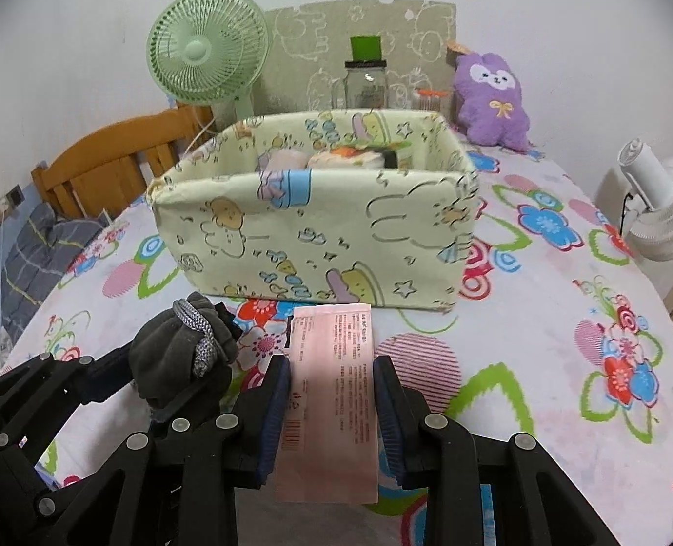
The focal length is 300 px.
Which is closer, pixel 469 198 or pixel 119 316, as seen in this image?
pixel 469 198

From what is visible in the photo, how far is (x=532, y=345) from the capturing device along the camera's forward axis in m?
0.162

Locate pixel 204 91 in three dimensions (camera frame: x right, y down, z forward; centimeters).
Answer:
(-21.2, -29.9, 39.0)

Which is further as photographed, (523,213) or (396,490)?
(523,213)

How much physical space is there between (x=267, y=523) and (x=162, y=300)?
19.5 cm

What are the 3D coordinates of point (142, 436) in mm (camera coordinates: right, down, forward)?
(-54, 44, 61)

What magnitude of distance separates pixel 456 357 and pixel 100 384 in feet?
0.626

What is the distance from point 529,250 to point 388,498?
0.757ft

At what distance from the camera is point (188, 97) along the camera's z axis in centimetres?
39.9

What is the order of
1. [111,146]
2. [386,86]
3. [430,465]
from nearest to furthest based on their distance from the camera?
[430,465]
[386,86]
[111,146]

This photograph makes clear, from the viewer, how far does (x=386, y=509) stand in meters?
0.106

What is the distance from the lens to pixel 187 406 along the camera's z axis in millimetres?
101

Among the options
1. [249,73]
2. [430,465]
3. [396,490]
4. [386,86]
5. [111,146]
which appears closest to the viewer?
[430,465]

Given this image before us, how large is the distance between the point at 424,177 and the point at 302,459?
130 mm

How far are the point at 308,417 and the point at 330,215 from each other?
0.093 meters

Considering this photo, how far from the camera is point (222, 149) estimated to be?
0.234 meters

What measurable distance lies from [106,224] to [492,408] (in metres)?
1.104

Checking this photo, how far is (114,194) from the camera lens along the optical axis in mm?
765

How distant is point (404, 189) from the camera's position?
0.429 feet

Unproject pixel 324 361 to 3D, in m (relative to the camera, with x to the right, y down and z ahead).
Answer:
(-0.005, 0.037, 0.124)

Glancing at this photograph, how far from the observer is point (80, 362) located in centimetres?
9.7

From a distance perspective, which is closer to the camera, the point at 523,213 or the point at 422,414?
the point at 422,414

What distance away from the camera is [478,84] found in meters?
0.411
